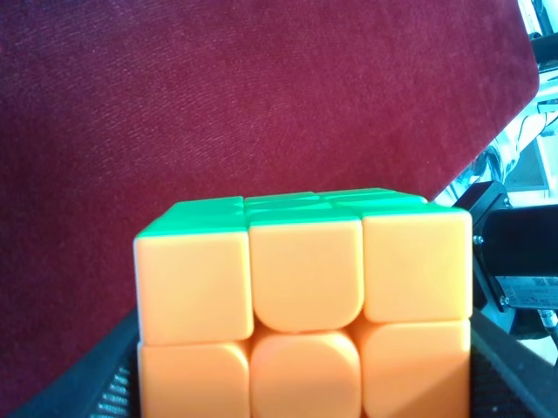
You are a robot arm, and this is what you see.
[request] What's the depth to point (378, 38)? Reply in plain English.
[reply] That's 20.5 inches.
[request] Estimate depth: point (124, 33). Reply in plain English.
[reply] The camera is 13.8 inches from point (124, 33).
[request] Let me know the depth of point (291, 346). Reply in plain English.
[reply] It's 3.3 inches away.
